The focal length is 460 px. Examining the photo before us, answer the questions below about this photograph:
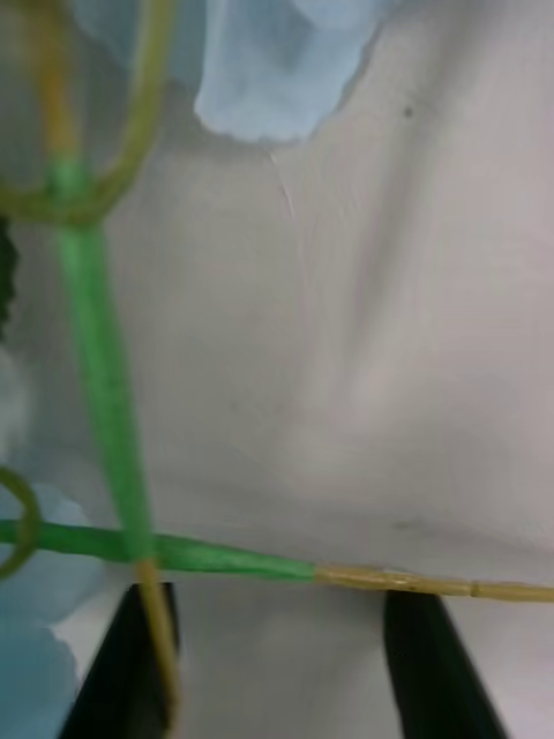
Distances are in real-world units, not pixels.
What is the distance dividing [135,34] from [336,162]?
0.135 ft

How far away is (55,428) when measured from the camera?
4.28 inches

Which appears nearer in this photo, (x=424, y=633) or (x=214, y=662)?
(x=424, y=633)

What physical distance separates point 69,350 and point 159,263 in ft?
0.10

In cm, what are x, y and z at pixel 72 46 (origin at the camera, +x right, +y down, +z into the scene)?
(-3.6, -5.9, 8.1)

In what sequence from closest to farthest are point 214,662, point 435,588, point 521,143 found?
point 521,143, point 435,588, point 214,662

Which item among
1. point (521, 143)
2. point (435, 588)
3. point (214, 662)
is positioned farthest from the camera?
point (214, 662)

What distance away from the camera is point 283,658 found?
0.12 m

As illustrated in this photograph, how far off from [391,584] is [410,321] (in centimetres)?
5.9

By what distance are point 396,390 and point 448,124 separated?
0.153 feet

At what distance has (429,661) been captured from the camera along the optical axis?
85 millimetres

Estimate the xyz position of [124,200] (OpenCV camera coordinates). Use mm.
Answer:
(-28, -33, 87)

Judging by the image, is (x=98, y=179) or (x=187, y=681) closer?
(x=98, y=179)

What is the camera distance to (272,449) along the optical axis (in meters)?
0.10

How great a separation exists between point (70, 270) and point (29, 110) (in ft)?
0.10

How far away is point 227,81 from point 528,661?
13.6 centimetres

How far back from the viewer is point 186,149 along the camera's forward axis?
0.08 metres

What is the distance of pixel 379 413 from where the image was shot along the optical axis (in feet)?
0.30

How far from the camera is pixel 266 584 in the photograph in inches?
4.39

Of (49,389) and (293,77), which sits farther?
(49,389)

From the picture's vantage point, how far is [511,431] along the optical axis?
8.7 centimetres

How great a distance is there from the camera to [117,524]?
0.12 m

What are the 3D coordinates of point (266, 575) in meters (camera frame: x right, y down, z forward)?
(-0.001, 0.050, 0.110)
